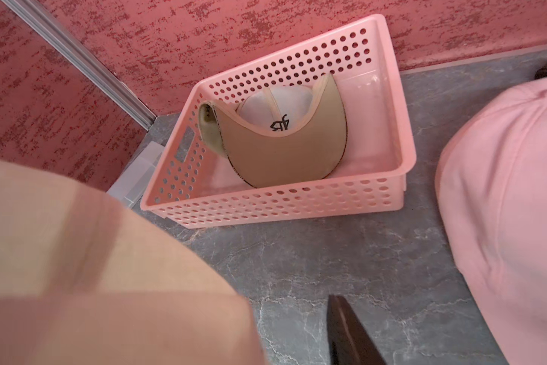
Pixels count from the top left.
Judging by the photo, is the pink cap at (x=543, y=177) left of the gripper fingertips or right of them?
Right.
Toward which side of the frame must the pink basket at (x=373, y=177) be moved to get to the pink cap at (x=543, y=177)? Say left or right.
Right.
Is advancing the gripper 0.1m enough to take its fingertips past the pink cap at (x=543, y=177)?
Yes.
